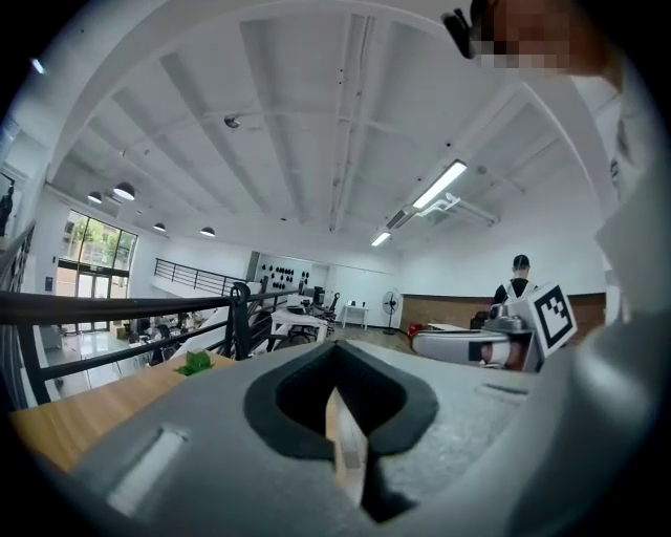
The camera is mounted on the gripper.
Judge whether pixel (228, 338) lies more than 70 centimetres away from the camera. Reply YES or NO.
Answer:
YES.
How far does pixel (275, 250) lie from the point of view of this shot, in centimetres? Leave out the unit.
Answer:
572
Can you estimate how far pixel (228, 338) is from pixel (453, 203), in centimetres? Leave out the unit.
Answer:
333
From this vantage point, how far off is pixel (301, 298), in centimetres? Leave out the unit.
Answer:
273
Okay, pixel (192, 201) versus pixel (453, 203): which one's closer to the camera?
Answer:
pixel (453, 203)
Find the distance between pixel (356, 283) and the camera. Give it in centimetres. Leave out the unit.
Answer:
584
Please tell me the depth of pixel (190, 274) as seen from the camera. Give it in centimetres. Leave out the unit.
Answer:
521
